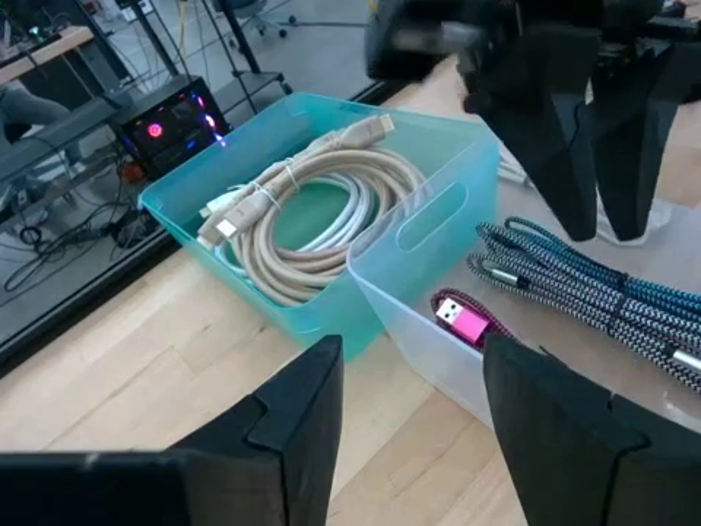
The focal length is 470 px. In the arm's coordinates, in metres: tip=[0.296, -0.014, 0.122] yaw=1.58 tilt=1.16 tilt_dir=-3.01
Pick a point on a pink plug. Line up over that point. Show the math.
Pink plug: at (459, 313)
Going straight down, the gripper lands: below the image
Gap right in the image ≈ 0.008 m
Gap up in the image ≈ 0.107 m
Image right, in the arm's axes = (cos(yaw), sin(yaw)) = (cos(1.58), sin(1.58)) = (-0.009, 1.000)
Image up, in the arm's axes = (-sin(yaw), cos(yaw)) = (-1.000, -0.009)
Move = gap right * image right + gap up * image up = 0.008 * (-0.009, 1.000) + 0.107 * (-1.000, -0.009) = (-0.107, 0.007) m
New position = tip + move = (0.296, -0.014) + (-0.107, 0.007) = (0.189, -0.007) m
Length of the move = sqrt((-0.107)^2 + 0.007^2) = 0.107 m
Lined up to begin with (within 0.02 m)? 0.107 >= 0.02, so no
